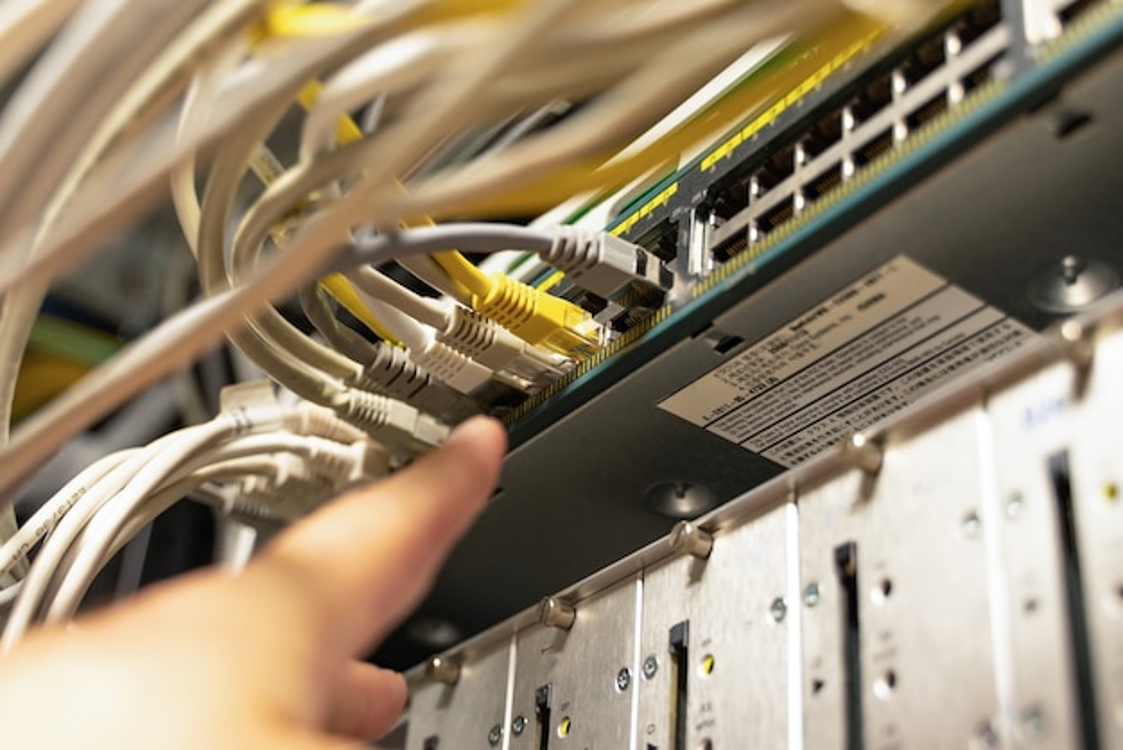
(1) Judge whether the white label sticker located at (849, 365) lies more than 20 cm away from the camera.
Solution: Yes.
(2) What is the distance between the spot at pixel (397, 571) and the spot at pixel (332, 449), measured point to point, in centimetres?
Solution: 19.1 cm.
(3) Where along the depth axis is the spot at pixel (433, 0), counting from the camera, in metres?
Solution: 0.447 m.
